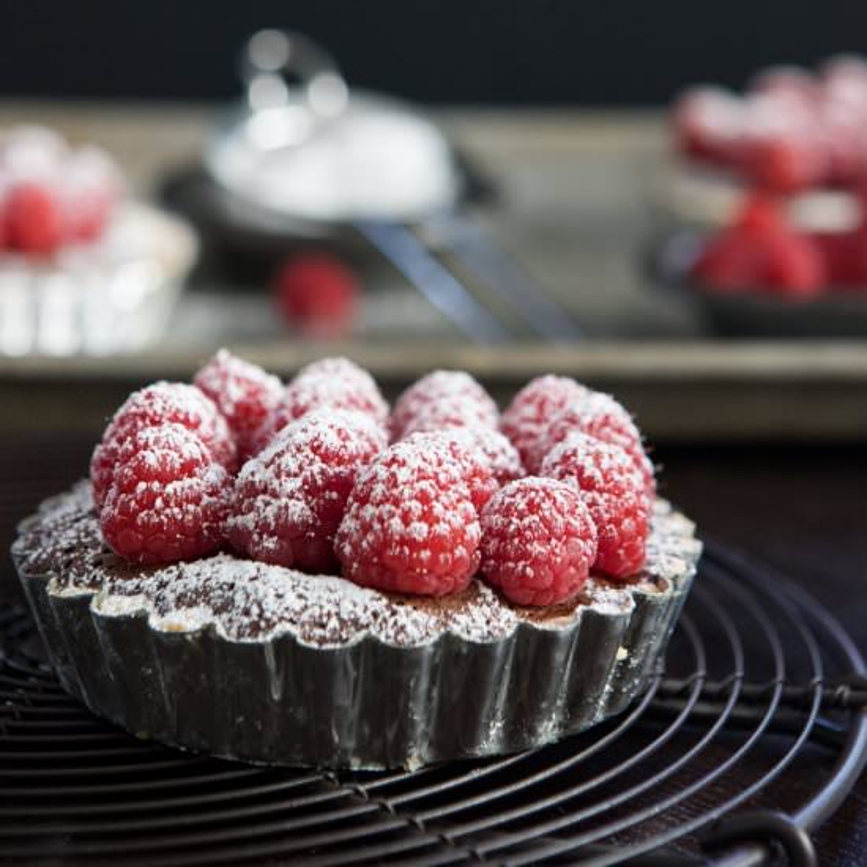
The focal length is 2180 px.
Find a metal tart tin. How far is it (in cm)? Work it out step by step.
Location: (358, 673)
Edges: (60, 678), (651, 669)
Size in the image = sqrt((651 - 60)^2 + (678 - 669)^2) = 591 px
Real size ≈ 8.6 cm
Depth = focal length * real size / size in the image = 2180 * 8.6 / 591 = 31.7 cm
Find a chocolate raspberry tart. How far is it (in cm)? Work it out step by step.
Location: (358, 573)
Edges: (18, 568), (694, 568)
Size in the image = 694 - 18 = 676 px
Real size ≈ 9.9 cm
Depth = focal length * real size / size in the image = 2180 * 9.9 / 676 = 31.9 cm
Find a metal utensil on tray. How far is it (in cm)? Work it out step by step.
Location: (363, 185)
Edges: (243, 74), (571, 339)
Size in the image = sqrt((571 - 243)^2 + (339 - 74)^2) = 422 px
Real size ≈ 12.2 cm
Depth = focal length * real size / size in the image = 2180 * 12.2 / 422 = 63.0 cm
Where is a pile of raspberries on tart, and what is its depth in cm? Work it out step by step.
Location: (379, 478)
Edges: (95, 459), (653, 497)
Size in the image = sqrt((653 - 95)^2 + (497 - 459)^2) = 559 px
Real size ≈ 8.3 cm
Depth = focal length * real size / size in the image = 2180 * 8.3 / 559 = 32.4 cm
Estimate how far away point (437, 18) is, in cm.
81.8
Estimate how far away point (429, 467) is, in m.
0.313
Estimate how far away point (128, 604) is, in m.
0.314
